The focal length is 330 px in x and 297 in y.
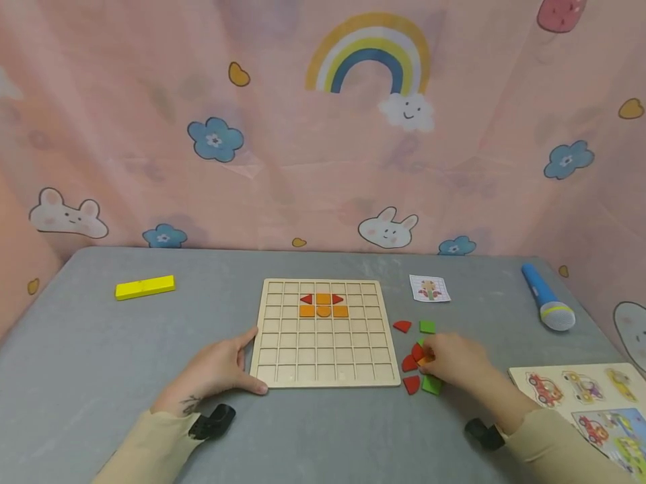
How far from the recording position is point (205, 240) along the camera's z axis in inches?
27.09

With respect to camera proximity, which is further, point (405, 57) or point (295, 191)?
point (295, 191)

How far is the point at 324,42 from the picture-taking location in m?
0.442

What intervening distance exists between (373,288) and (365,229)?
0.140 meters

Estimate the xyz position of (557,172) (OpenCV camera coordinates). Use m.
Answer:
(0.437, -0.143, 0.584)

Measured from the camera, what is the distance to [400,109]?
19.97 inches

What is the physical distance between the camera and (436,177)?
601 millimetres

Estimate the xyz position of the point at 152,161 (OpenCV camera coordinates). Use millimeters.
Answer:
(-282, -149, 555)

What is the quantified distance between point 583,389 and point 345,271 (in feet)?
1.441

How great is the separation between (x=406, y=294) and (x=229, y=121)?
45.4cm

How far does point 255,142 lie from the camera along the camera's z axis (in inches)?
21.12

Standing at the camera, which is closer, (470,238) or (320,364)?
(320,364)

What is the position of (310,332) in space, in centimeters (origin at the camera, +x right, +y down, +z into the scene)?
(-2.0, 16.7, 54.5)

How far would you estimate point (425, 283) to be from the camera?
65.0 cm

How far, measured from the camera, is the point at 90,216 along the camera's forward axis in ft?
2.077

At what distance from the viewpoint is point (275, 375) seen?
1.590ft

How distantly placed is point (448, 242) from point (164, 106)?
0.604m

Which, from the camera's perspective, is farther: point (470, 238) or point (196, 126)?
point (470, 238)

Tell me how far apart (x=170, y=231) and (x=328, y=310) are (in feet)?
1.213

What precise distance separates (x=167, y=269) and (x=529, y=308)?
70.2cm

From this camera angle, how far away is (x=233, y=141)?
0.529 metres

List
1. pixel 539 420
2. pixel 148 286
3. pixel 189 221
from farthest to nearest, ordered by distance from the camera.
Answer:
pixel 189 221, pixel 148 286, pixel 539 420

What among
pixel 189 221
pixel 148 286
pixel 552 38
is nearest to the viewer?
pixel 552 38
